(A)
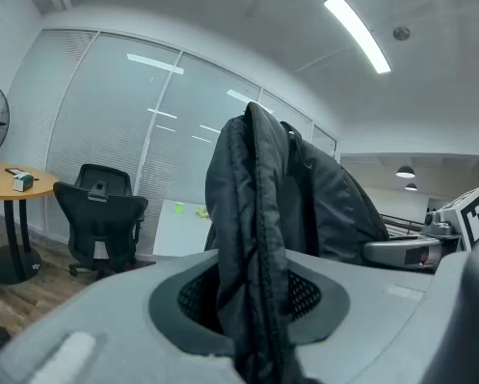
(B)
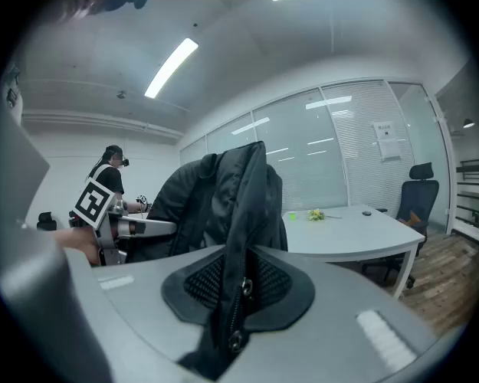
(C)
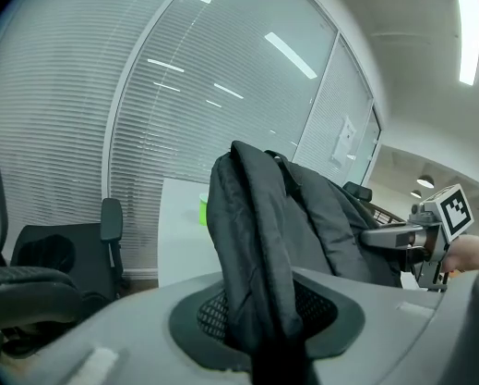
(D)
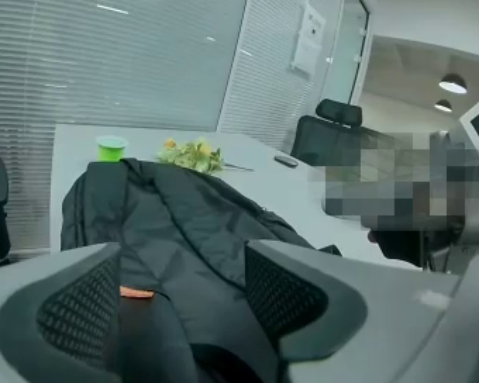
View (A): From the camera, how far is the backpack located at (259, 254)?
From the look of it, the backpack located at (259, 254) is 0.09 m from the camera.
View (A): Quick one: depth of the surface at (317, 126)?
The camera depth at the surface at (317, 126) is 2.18 m.
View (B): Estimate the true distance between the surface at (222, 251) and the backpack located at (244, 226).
The surface at (222, 251) and the backpack located at (244, 226) sit about 0.03 m from each other.
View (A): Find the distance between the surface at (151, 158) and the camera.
The camera sees the surface at (151, 158) at a depth of 1.28 m.
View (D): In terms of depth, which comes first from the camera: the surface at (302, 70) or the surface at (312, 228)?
From the camera's viewpoint, the closer of the surface at (302, 70) and the surface at (312, 228) is the surface at (312, 228).
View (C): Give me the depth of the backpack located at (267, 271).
The distance between the lens and the backpack located at (267, 271) is 0.08 m.
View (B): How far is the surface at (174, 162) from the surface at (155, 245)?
Measured point to point, the surface at (174, 162) and the surface at (155, 245) are 3.15 m apart.
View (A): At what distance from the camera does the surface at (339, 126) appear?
In camera coordinates, the surface at (339, 126) has a depth of 2.47 m.
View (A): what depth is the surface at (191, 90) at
The distance between the lens and the surface at (191, 90) is 1.29 m.
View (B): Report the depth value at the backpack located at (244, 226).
From the look of it, the backpack located at (244, 226) is 0.11 m from the camera.
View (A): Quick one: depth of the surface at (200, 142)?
Measured from the camera, the surface at (200, 142) is 1.45 m away.
